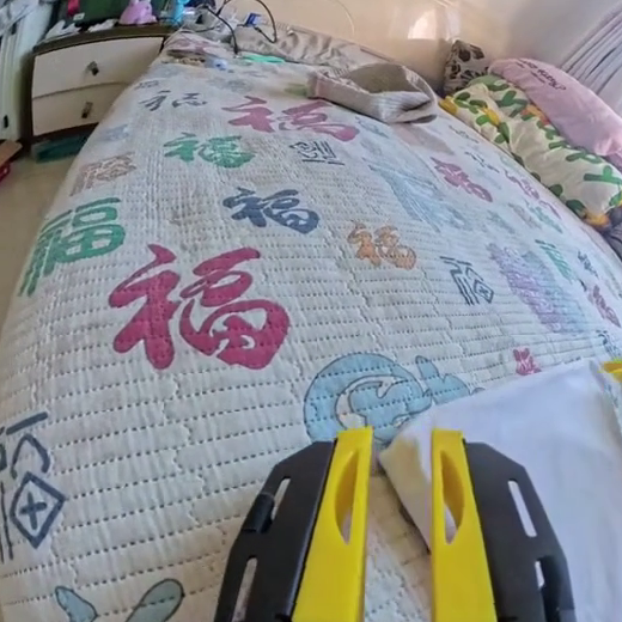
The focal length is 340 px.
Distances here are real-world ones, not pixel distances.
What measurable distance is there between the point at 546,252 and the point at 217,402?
62.2 centimetres

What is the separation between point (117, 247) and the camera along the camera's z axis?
0.257 metres

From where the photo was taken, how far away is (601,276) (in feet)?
2.128

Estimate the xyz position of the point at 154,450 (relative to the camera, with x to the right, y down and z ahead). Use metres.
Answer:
(-0.085, 0.065, 0.160)

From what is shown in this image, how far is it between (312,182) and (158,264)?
21.2 centimetres

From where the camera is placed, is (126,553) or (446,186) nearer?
(126,553)

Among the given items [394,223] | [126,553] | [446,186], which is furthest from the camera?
[446,186]

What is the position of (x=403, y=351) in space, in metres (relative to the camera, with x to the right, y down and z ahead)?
(0.072, 0.030, 0.258)

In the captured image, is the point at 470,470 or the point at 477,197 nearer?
the point at 470,470

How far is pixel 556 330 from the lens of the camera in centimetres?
36.9

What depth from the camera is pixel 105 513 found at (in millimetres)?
131

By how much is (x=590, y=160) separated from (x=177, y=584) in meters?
1.720

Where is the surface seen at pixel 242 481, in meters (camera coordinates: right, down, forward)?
(-0.039, 0.084, 0.159)

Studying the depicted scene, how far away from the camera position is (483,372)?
0.890 ft

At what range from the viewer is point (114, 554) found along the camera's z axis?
0.387ft

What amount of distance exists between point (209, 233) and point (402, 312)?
0.583ft

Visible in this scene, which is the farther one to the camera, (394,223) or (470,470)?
(394,223)

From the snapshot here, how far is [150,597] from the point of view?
0.107 meters

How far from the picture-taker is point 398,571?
0.457ft

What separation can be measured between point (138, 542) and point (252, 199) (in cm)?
30.5

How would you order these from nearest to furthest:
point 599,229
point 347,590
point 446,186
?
point 347,590 → point 446,186 → point 599,229

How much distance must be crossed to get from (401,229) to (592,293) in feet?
1.597

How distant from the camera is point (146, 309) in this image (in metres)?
0.221
